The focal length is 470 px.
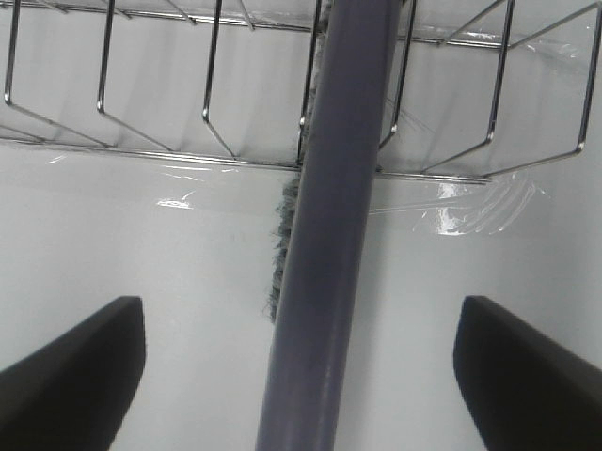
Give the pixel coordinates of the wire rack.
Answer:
(142,142)

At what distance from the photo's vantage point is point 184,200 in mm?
289

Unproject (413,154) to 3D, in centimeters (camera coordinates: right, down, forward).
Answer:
(6.8, -3.3, 28.6)

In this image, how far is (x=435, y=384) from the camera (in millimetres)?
291

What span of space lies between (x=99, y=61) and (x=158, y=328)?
0.166m

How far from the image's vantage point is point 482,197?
286mm

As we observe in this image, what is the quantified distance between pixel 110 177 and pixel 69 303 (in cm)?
8.2

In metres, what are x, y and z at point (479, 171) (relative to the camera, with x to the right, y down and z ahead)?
(0.108, -0.023, 0.286)

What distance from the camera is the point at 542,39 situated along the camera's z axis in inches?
11.10

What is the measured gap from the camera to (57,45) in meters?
0.286

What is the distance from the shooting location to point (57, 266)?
291 mm

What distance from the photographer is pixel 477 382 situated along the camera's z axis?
0.109 meters

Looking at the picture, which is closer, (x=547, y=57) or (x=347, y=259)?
(x=347, y=259)

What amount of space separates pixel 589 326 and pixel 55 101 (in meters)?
0.351

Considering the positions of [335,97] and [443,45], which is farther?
[443,45]

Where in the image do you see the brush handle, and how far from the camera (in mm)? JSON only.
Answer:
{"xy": [330, 235], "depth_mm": 188}

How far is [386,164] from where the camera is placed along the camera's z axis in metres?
0.286

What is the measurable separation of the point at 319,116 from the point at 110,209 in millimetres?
159
